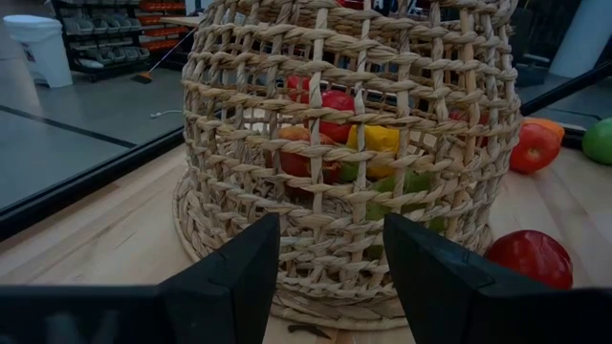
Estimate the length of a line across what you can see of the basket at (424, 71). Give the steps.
Real size ≈ 25.5 cm
Edge pixels: (188, 164), (508, 164)
Apparent size = 508 - 188 = 320 px
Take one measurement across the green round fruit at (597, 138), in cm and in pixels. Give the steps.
Real size ≈ 7.1 cm
Edge pixels: (597, 123), (597, 161)
Apparent size = 161 - 123 = 38 px
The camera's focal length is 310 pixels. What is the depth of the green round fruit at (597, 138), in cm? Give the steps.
Depth = focal length · real size / apparent size = 310 · 7.1 / 38 = 57.9 cm
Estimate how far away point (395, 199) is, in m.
0.20
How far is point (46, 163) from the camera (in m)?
1.95
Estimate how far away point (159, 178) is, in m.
0.40
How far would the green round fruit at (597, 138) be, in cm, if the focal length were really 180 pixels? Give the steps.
Depth = focal length · real size / apparent size = 180 · 7.1 / 38 = 33.6 cm
